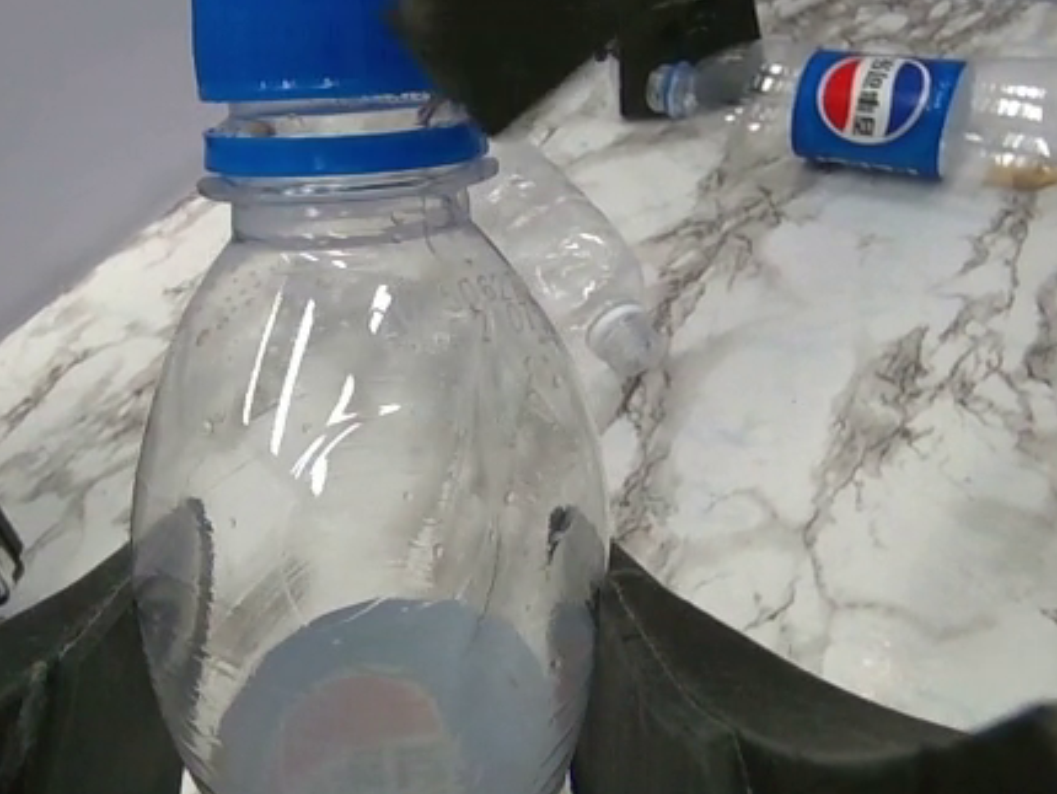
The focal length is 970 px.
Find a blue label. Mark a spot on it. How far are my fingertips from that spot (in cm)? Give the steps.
Where the fingertips would meet: at (383, 536), depth ≈ 14.9 cm
Blue label: at (868, 109), depth ≈ 49.1 cm
Forward = object depth − fingertip depth = 49.1 − 14.9 = 34.2 cm
Right of the fingertips ≈ 23.5 cm
Down from the fingertips ≈ -17.6 cm
Total distance = √(forward² + right² + down²) = √(34.2² + 23.5² + (-17.6)²) = 45.1 cm
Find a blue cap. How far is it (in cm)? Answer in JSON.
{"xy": [288, 28], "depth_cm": 8.6}
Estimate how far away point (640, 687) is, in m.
0.091
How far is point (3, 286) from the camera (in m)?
0.648
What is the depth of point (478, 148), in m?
0.096
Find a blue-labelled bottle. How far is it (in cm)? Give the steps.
Position in the image: (989, 121)
Edges: (878, 171), (885, 56)
Size in the image = √((885 − 878)² + (171 − 56)²) = 115 px
Real size ≈ 5.8 cm
Depth = focal length × real size ÷ size in the image = 970 × 5.8 ÷ 115 = 48.9 cm
